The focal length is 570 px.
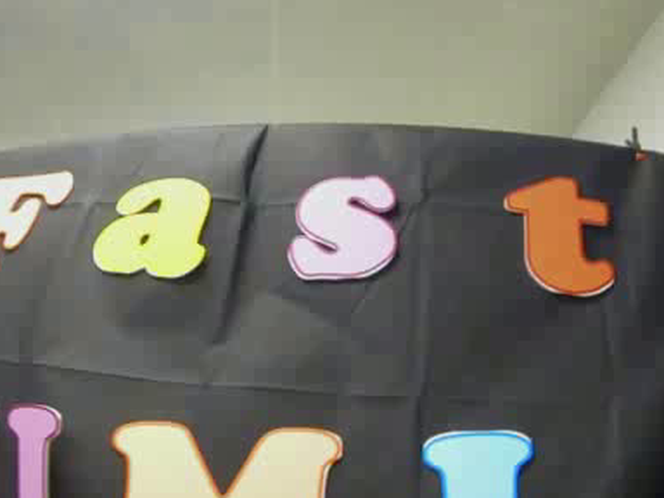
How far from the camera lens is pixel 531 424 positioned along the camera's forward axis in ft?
2.521

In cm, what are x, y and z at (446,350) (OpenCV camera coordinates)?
(18.6, 18.3, 86.6)

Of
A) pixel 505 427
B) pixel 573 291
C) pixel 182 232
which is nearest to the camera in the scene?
pixel 505 427

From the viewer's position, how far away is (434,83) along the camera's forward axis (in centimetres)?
244.2

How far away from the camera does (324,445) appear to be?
780mm

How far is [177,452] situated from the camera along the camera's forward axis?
30.37 inches

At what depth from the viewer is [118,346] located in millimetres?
894

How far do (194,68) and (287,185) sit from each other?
67.11 inches

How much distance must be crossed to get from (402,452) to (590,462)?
0.975 feet

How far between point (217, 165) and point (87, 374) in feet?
1.790

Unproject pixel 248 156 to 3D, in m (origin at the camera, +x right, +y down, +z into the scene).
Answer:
(-0.178, -0.228, 1.158)

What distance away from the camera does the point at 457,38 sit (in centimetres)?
219.6

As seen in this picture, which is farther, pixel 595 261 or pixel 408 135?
pixel 408 135

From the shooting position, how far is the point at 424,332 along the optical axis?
88.9 centimetres

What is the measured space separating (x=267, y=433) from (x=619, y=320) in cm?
63.1

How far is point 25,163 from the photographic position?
123.9 cm

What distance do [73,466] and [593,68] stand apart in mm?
2483

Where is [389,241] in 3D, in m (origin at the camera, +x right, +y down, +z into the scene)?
(0.103, -0.017, 0.996)

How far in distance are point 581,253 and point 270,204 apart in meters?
0.593

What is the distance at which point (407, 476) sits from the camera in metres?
0.745

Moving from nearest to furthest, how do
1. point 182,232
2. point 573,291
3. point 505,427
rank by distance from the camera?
point 505,427, point 573,291, point 182,232

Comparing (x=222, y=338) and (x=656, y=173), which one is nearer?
(x=222, y=338)
